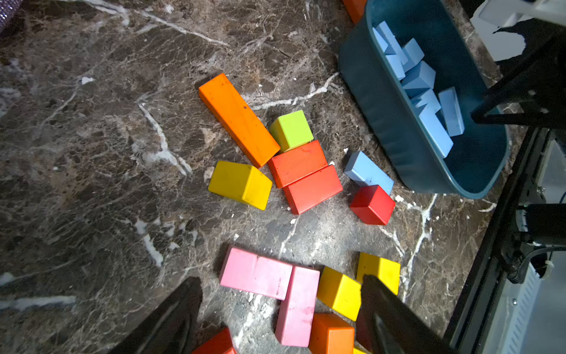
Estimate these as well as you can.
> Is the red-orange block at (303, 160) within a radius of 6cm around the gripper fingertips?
no
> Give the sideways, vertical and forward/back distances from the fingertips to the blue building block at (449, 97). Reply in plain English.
24.1cm right, 5.0cm up and 22.9cm forward in the gripper frame.
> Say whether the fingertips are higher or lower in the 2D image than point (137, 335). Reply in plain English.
The fingertips are higher in the 2D image.
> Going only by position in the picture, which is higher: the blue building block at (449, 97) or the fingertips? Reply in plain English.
The blue building block at (449, 97) is higher in the picture.
